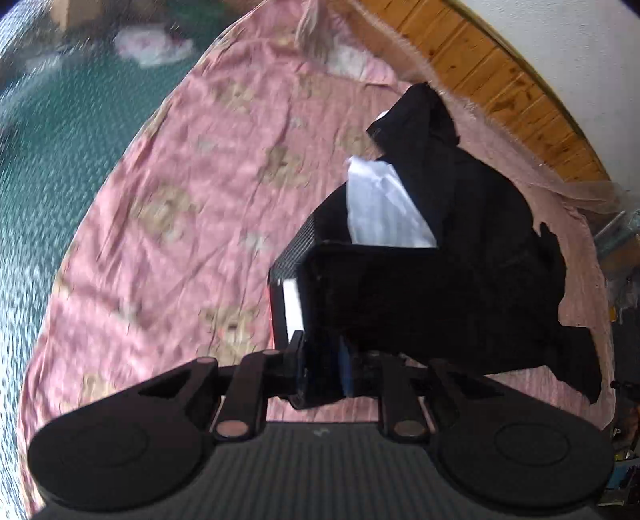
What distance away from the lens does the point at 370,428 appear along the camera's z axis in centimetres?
6.0

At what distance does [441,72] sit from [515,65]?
17.3 cm

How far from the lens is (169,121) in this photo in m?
0.258

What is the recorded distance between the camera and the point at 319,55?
37.9 centimetres

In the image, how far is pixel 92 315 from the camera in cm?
16.4

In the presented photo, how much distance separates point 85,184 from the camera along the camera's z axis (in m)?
0.200

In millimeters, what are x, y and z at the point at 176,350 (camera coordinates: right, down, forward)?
(-103, 55, 187)

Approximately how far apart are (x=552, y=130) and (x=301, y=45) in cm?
64.3

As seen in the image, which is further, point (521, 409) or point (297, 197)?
point (297, 197)

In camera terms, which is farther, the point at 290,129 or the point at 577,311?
the point at 577,311

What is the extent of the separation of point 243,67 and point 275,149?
0.167m

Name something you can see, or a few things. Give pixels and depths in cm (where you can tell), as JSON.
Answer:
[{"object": "pink bedsheet", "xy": [180, 199], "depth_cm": 23.3}, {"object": "black garment", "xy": [459, 260]}, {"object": "green patterned cover", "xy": [52, 159]}, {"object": "white inner panel", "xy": [380, 208]}, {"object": "wooden headboard", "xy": [499, 80], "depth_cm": 44.7}]

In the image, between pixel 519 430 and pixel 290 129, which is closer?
pixel 519 430

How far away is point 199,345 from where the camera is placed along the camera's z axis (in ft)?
0.643

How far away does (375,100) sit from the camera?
45.3 centimetres

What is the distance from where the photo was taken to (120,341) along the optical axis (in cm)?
16.9

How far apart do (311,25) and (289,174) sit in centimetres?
24.5

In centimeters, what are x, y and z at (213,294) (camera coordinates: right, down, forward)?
(-8.3, 1.7, 21.7)
